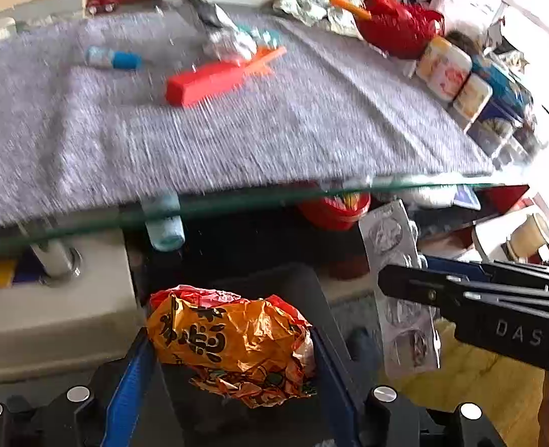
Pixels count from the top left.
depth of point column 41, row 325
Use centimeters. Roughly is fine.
23 centimeters
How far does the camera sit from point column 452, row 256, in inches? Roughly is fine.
31 inches
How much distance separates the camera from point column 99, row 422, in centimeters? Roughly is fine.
6 centimeters
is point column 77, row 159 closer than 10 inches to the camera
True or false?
true
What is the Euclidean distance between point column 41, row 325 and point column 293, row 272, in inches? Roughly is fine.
11 inches
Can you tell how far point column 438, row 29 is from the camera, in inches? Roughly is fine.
19 inches
